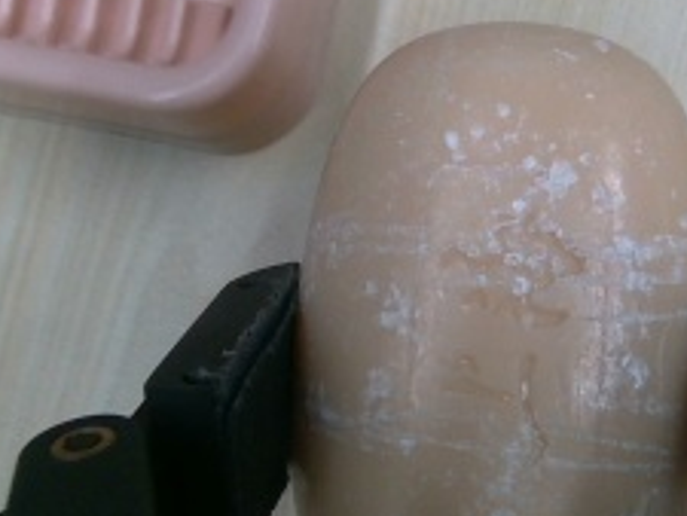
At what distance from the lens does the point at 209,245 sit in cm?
15.2

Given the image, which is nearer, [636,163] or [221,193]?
[636,163]

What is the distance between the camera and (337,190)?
0.084 meters

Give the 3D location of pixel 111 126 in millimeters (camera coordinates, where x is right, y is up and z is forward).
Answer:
(-48, 27, 148)

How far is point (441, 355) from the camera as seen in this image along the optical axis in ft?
0.240

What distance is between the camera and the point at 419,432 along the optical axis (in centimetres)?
7.3

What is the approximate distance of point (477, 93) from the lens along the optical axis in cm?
7.8

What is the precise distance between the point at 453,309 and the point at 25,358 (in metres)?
0.119

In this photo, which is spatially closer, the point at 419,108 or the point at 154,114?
the point at 419,108

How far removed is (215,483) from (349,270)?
2.8 centimetres

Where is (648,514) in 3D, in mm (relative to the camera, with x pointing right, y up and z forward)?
(35, -30, 72)

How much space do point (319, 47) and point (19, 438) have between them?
0.109 metres

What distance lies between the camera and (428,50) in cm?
8.4

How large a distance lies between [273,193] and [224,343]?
0.077m

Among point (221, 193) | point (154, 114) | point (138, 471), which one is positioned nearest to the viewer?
point (138, 471)

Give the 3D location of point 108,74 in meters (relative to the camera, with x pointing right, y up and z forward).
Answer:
(-0.040, 0.032, 0.122)

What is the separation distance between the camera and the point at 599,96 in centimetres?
7.6

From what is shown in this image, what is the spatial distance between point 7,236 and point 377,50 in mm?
92

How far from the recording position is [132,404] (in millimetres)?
154

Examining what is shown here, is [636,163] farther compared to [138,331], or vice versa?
[138,331]

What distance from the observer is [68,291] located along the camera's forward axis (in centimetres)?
15.7

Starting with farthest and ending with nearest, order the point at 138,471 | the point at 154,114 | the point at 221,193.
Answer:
the point at 221,193 → the point at 154,114 → the point at 138,471
